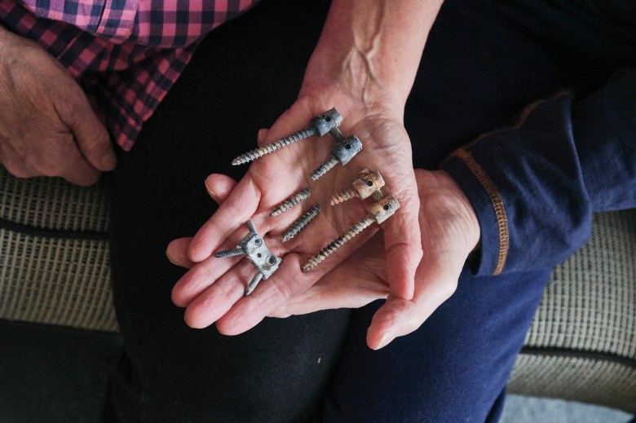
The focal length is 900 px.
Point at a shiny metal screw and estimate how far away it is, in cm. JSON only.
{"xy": [303, 134], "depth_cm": 50.8}
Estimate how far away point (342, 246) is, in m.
0.509
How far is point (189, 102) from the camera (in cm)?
54.4
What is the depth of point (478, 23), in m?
0.569
